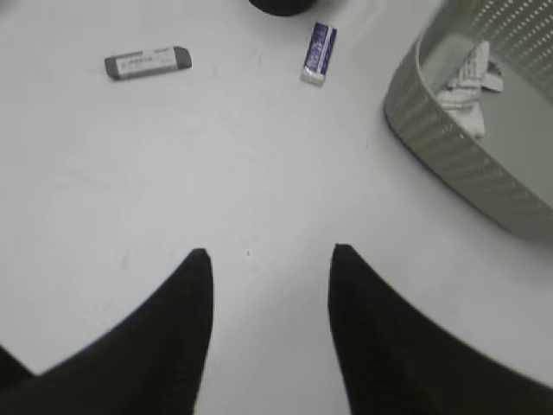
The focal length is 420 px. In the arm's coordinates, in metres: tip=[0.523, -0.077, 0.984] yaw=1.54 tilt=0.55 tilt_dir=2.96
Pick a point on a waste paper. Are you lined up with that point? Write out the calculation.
Waste paper: pixel (467, 79)
Where the gripper would land: (245, 257)
Gap right in the picture ≈ 0.180 m
Gap up in the picture ≈ 0.142 m
Picture right, in the arm's axes = (cos(yaw), sin(yaw)) = (cos(1.54), sin(1.54)) = (0.031, 1.000)
Picture up, in the arm's axes = (-sin(yaw), cos(yaw)) = (-1.000, 0.031)
Move = gap right × picture right + gap up × picture up = 0.180 × (0.031, 1.000) + 0.142 × (-1.000, 0.031) = (-0.136, 0.184) m
Goal = tip + move = (0.523, -0.077) + (-0.136, 0.184) = (0.387, 0.107) m
Distance to move = √((-0.136)² + 0.184²) = 0.229 m
Lined up (within 0.02 m)? 0.229 ≥ 0.02, so no
